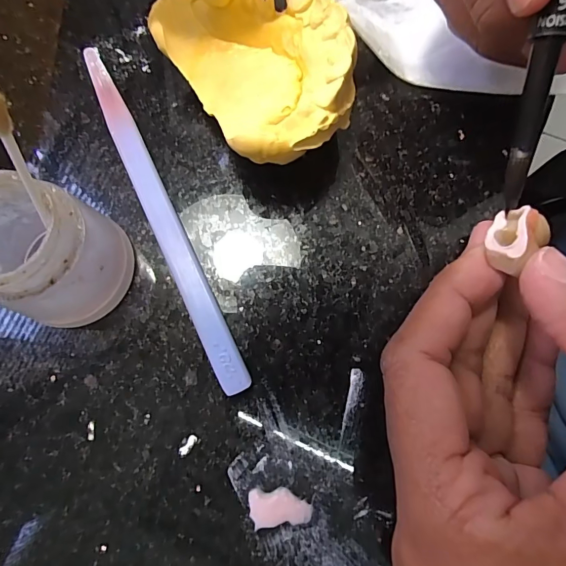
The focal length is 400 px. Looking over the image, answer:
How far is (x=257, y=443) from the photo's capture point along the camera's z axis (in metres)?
0.122

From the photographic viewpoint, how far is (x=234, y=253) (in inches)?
5.38

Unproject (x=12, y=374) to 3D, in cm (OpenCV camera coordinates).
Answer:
(-8.7, 2.9, 12.7)

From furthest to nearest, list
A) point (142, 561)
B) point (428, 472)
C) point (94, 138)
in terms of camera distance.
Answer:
point (94, 138)
point (142, 561)
point (428, 472)

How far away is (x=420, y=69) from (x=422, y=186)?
47 mm

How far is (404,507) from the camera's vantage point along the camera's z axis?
86mm

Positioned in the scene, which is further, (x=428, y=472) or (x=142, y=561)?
(x=142, y=561)

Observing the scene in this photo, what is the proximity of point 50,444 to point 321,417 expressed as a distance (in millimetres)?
84

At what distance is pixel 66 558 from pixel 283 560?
0.063m

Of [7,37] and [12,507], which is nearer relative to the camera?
[12,507]

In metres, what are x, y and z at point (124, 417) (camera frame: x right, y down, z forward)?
(-0.049, 0.042, 0.124)

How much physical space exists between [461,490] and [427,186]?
0.099 meters

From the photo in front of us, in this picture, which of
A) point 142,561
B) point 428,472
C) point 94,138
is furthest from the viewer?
point 94,138

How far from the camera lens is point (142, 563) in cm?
11.4

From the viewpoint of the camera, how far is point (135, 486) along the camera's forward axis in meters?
0.119

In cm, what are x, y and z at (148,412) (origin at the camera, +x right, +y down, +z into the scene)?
(-4.2, 4.1, 12.5)

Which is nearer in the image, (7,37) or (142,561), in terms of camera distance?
(142,561)

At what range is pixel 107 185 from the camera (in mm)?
143

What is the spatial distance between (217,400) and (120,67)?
0.131 m

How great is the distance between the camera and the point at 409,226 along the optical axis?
13.9 cm

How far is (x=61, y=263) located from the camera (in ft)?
0.344

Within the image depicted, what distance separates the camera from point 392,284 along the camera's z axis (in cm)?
13.4

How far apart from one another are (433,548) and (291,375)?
0.059 metres
